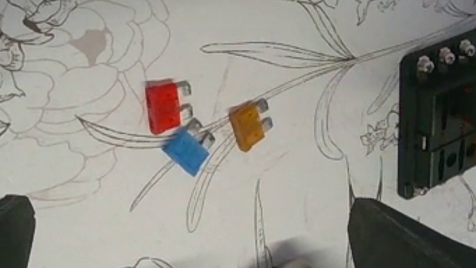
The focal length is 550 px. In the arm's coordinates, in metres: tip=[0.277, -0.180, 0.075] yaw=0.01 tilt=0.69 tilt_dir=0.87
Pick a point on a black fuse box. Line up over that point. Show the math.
Black fuse box: pixel (443, 112)
Where the gripper would land: (91, 128)
Gap right in the picture ≈ 0.173 m
Gap up in the picture ≈ -0.015 m, ignoring height (the point only appears above the landing spot because of the viewpoint)
Picture right, in the arm's axes = (cos(yaw), sin(yaw)) = (cos(0.01), sin(0.01)) = (1.000, 0.010)
Picture up, in the arm's axes = (-sin(yaw), cos(yaw)) = (-0.010, 1.000)
Move = gap right * picture right + gap up * picture up = 0.173 * (1.000, 0.010) + (-0.015) * (-0.010, 1.000) = (0.173, -0.013) m
New position = tip + move = (0.277, -0.180) + (0.173, -0.013) = (0.450, -0.193) m
Length of the move = sqrt(0.173^2 + (-0.013)^2) = 0.173 m
Lined up before moving (within 0.02 m)? 0.173 >= 0.02, so no
